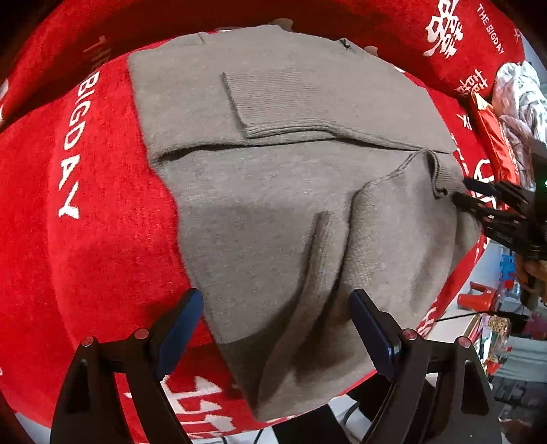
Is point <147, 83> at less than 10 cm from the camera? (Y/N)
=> N.
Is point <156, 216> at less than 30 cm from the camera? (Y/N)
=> Y.
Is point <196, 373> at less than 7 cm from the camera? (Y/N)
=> N.
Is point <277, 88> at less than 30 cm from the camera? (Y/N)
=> Y.
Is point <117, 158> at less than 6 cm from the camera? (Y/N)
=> N.
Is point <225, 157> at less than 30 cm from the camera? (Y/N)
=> Y.
